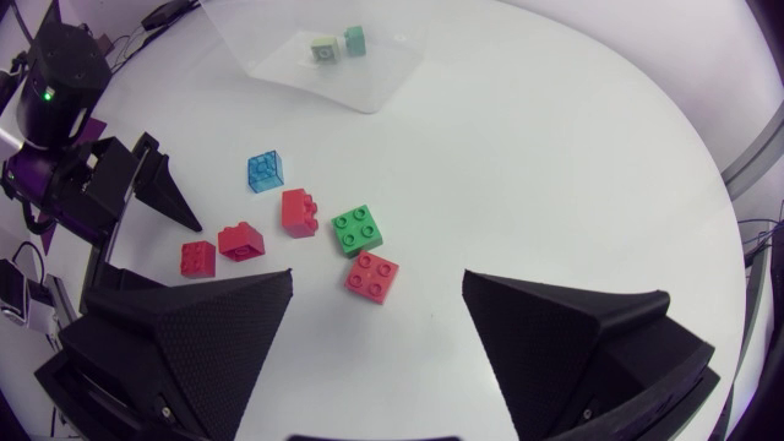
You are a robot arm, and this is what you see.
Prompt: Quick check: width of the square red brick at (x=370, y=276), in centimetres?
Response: Close to 3.2 cm.

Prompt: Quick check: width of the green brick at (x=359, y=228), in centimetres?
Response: Close to 3.3 cm.

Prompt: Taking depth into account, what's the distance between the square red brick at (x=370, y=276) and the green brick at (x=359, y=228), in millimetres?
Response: My estimate is 39 mm.

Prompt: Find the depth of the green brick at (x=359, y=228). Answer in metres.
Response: Around 0.219 m.

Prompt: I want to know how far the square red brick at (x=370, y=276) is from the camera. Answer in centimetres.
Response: Looks like 20.2 cm.

